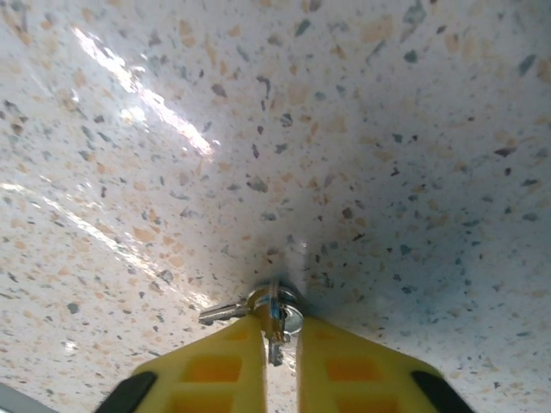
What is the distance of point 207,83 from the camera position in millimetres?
63

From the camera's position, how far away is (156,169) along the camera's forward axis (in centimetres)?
7.3

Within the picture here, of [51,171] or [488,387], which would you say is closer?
[51,171]

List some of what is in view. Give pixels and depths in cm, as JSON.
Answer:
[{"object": "key", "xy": [277, 317], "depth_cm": 8.6}]

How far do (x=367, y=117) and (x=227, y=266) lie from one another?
4.9cm

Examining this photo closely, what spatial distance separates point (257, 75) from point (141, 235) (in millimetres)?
48

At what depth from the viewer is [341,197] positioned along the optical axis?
0.237 feet

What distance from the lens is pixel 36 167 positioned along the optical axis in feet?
0.25

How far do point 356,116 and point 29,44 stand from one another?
0.06m

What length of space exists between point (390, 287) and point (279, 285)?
0.03 m

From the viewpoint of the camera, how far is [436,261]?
78mm

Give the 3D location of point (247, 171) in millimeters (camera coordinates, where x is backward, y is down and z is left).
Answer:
(-71, -8, 6)

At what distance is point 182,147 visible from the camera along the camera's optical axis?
0.230 ft

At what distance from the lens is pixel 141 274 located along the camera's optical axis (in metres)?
0.09

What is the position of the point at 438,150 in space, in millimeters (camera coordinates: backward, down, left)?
(-65, -12, -31)

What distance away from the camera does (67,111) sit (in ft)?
0.23
